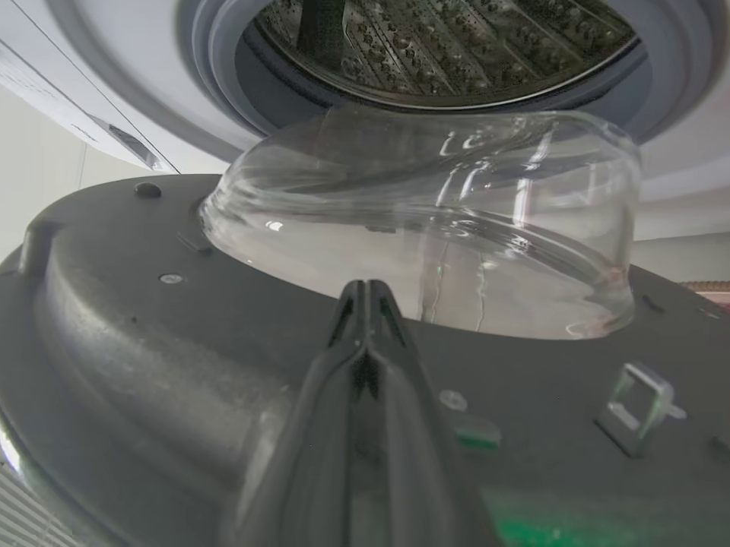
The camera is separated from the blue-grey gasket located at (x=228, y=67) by 10.4 inches.
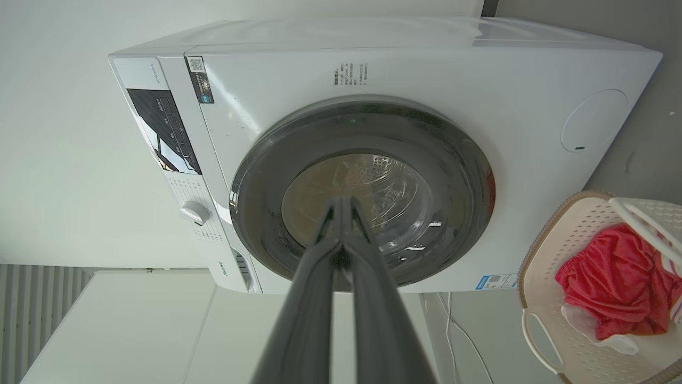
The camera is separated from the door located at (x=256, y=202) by 18.7 inches.
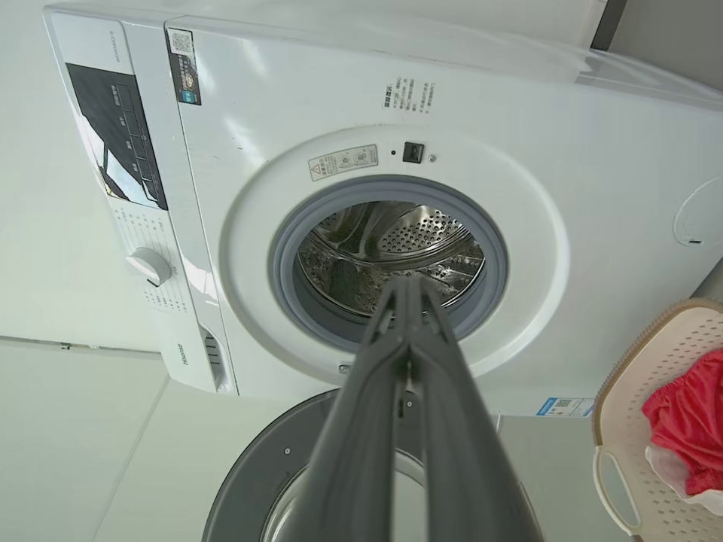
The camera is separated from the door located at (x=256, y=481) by 23.1 inches.
